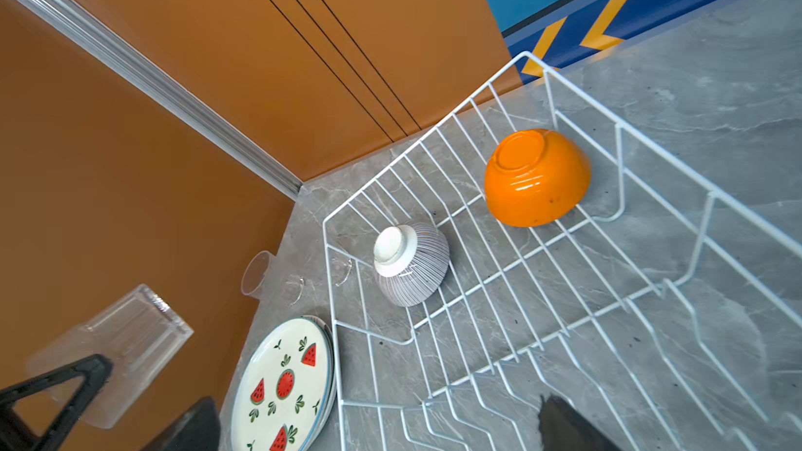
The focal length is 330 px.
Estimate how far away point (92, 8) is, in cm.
59.5
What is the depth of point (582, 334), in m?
0.310
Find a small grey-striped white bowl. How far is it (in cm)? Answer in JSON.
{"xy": [410, 248], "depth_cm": 40.4}
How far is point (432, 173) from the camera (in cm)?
55.8
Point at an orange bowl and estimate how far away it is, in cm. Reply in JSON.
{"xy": [537, 179], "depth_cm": 34.1}
